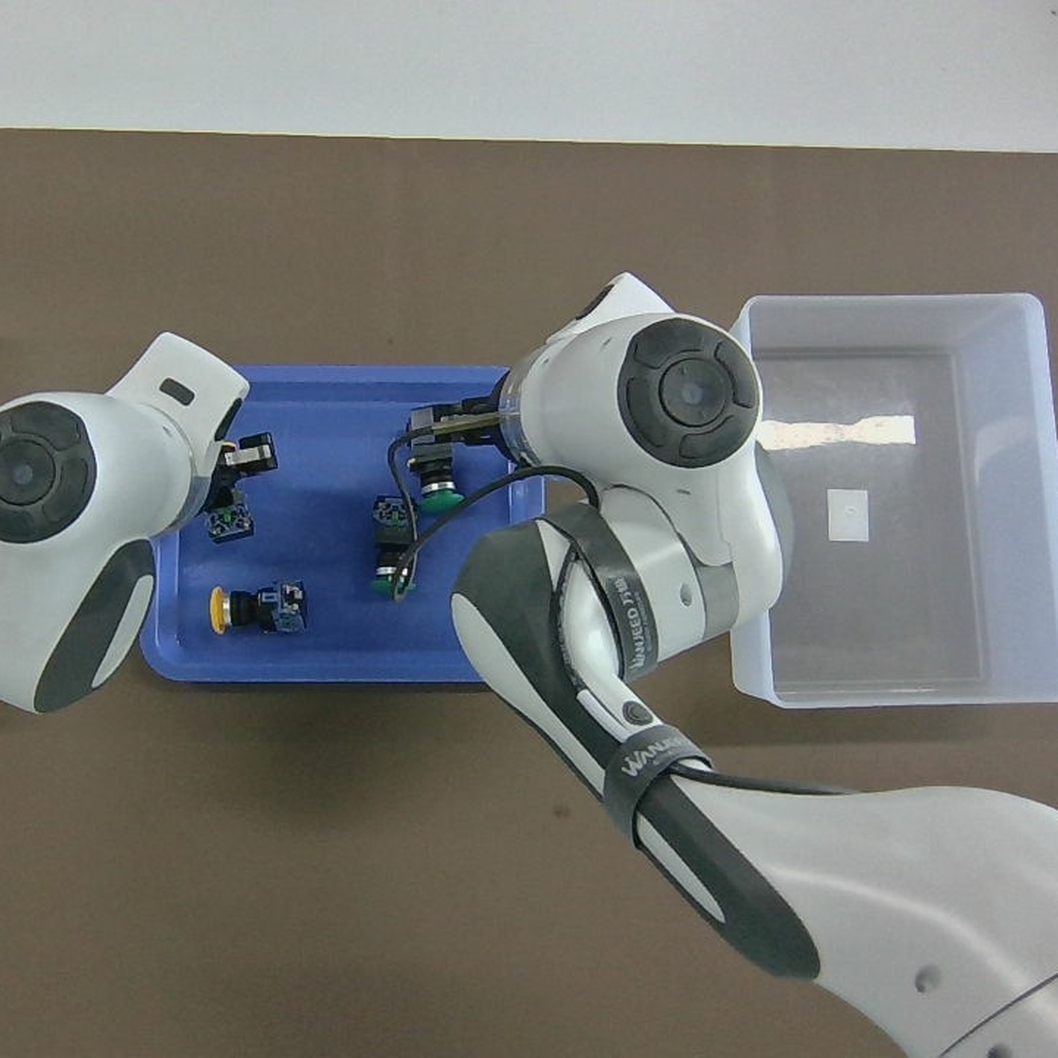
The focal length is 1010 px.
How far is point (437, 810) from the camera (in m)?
0.850
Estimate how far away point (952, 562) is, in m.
0.883
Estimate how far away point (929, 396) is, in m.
0.896
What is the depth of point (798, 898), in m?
0.399
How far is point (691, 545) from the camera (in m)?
0.508
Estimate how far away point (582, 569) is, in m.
0.505
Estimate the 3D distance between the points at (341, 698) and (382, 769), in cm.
6.9
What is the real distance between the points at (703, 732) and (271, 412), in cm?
46.6
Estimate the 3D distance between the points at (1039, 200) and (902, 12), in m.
0.222
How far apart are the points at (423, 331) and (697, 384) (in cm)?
45.6
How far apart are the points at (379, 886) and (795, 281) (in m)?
0.651
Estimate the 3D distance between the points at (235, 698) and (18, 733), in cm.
18.6
